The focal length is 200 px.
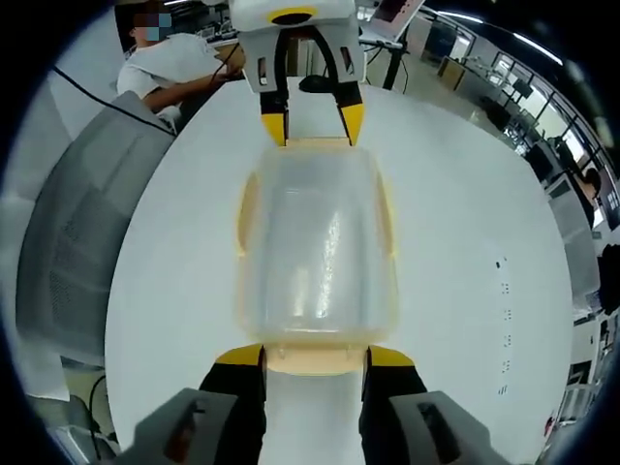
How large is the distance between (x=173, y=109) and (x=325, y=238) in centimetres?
78.1

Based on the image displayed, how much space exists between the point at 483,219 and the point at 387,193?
0.649ft

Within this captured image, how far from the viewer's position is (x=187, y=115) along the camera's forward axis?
21.26 inches

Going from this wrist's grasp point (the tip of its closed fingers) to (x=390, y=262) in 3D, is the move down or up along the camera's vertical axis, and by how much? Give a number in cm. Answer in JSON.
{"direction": "up", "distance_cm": 4.0}

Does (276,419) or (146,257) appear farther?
(146,257)

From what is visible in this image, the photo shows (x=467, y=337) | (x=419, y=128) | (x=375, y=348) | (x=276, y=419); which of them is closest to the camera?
(x=375, y=348)

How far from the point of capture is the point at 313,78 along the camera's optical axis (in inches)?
13.65

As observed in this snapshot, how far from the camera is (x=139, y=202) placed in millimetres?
236

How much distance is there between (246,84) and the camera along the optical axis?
388mm

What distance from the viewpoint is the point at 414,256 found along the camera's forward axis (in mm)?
225

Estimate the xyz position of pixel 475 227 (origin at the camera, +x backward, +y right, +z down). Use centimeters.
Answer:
(-25.1, 26.2, -3.4)

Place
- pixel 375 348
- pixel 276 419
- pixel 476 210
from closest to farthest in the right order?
pixel 375 348
pixel 276 419
pixel 476 210

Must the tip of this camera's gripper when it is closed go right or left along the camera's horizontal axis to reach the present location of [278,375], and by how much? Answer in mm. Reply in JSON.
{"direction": "left", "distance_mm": 44}

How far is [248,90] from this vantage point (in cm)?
36.9

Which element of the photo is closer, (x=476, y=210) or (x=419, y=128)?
(x=476, y=210)

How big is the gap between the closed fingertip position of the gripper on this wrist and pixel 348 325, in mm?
61

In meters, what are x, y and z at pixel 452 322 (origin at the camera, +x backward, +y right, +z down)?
(-0.195, 0.172, 0.090)

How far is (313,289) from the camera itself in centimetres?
19.7

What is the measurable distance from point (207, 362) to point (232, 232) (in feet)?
0.488

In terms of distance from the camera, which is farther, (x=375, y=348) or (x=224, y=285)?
(x=224, y=285)

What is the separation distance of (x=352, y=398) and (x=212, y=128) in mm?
464

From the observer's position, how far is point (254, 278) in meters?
0.204

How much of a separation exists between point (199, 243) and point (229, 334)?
0.112 m

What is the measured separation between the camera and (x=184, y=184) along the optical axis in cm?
25.0

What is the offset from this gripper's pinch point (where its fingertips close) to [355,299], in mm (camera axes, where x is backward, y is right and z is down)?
(-71, 32, -3)

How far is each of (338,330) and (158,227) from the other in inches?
10.31

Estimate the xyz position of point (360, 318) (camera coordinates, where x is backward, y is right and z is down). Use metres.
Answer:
(-0.191, 0.048, 0.069)
